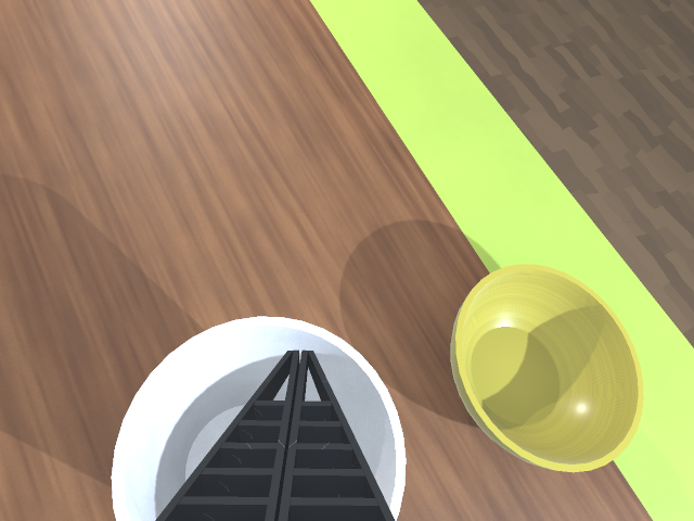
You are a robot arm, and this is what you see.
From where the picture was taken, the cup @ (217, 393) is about 191 mm away.
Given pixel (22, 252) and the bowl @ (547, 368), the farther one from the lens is the bowl @ (547, 368).
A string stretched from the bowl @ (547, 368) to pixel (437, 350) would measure 59 mm.
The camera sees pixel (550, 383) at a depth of 257 mm.
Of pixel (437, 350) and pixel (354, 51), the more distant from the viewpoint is pixel (354, 51).
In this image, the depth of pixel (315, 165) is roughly 283 mm.
